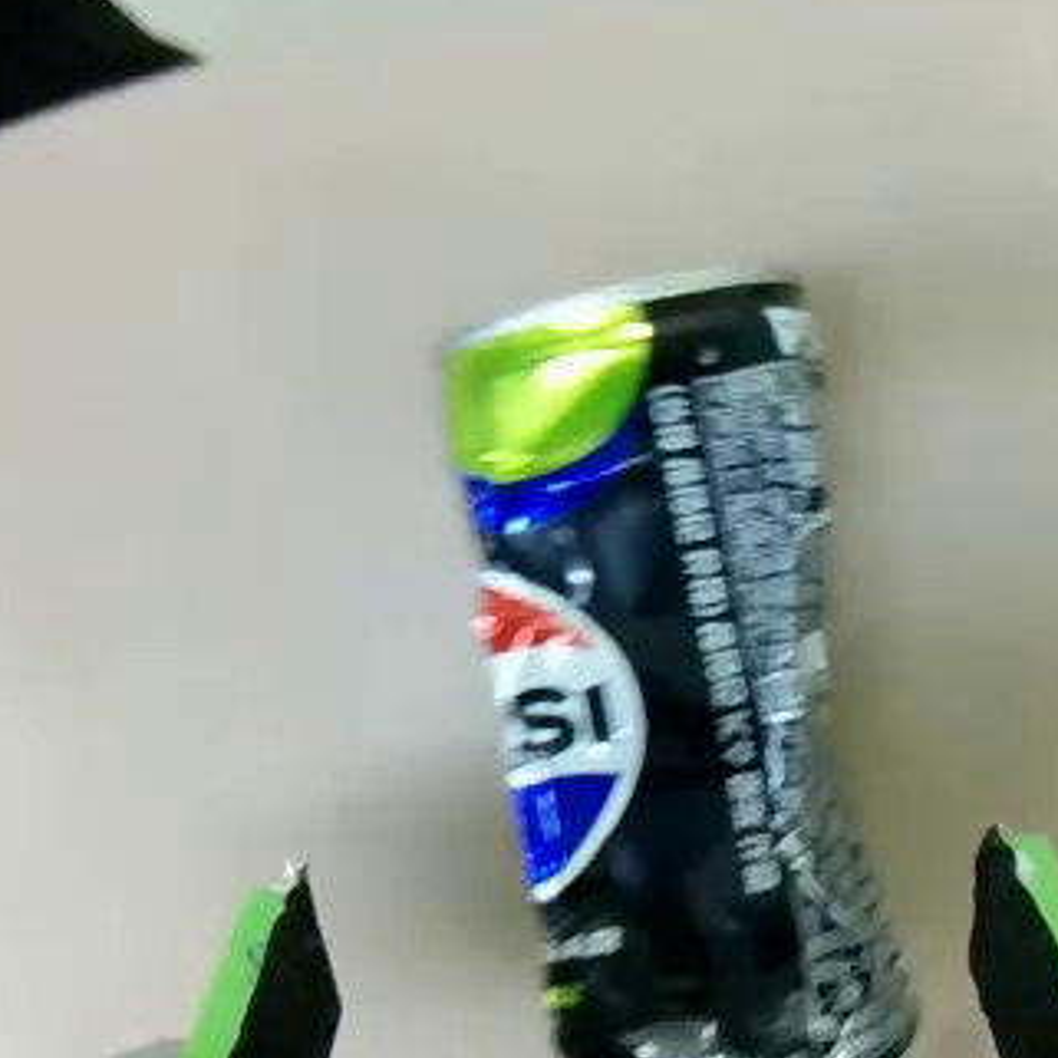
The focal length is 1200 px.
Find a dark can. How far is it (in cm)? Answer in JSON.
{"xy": [634, 423], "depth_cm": 13.8}
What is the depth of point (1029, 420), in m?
0.177
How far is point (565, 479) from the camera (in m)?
0.141
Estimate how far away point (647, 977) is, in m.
0.147
